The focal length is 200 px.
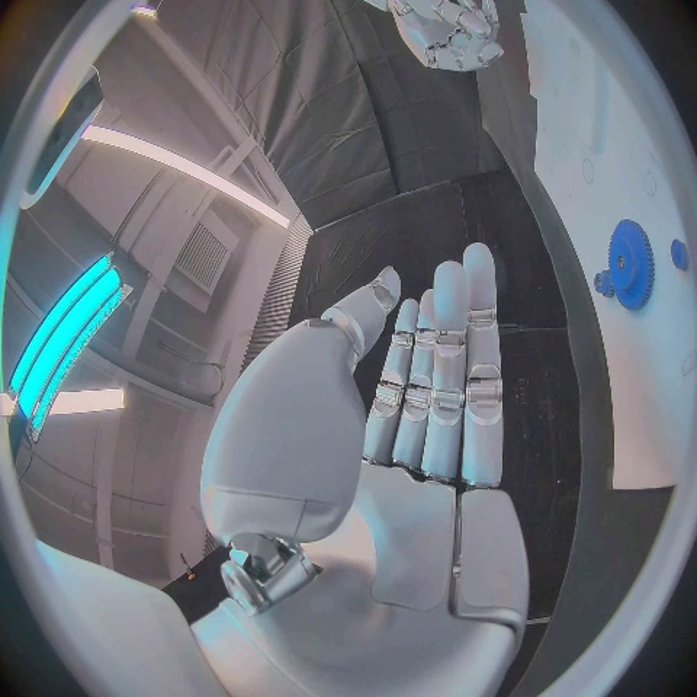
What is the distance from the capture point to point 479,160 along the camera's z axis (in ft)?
2.58

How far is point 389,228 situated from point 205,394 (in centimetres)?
184.2

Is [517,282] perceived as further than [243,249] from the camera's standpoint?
No

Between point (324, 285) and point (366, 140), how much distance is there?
0.78m

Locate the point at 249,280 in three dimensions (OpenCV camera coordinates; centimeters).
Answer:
(-110.1, -59.0, 187.7)

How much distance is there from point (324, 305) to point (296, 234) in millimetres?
971

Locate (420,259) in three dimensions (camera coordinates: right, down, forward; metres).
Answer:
(0.333, -0.359, 0.897)

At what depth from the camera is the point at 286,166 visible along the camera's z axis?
115.2 centimetres

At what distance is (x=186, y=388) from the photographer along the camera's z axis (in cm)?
136.3

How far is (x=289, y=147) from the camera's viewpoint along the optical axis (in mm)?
1037

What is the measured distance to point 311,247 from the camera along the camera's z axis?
1.48 m

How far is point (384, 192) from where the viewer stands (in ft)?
3.79

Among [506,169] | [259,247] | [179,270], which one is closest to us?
[506,169]

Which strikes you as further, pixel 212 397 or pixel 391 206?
pixel 212 397

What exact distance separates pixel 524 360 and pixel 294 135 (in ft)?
5.26

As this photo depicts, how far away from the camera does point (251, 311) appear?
5.850 ft

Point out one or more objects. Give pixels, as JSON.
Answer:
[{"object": "gear", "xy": [630, 262]}]

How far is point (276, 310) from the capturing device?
1435 mm
